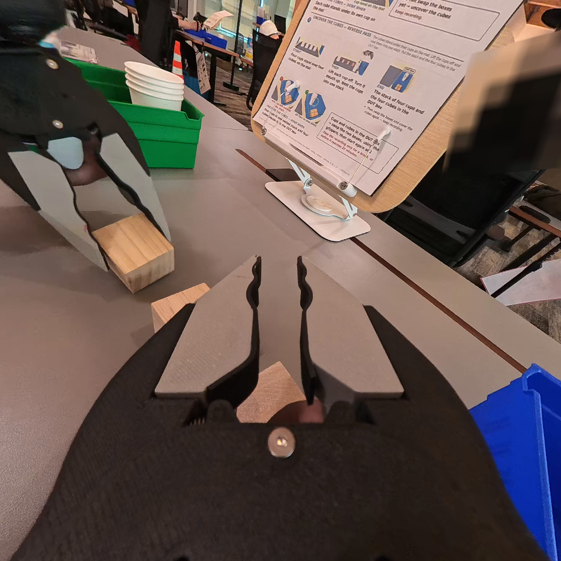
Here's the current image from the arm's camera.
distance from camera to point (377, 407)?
about 0.060m
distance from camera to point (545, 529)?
about 0.114m
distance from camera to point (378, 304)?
about 0.359m
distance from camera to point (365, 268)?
about 0.422m
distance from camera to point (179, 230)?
about 0.346m
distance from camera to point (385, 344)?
about 0.078m
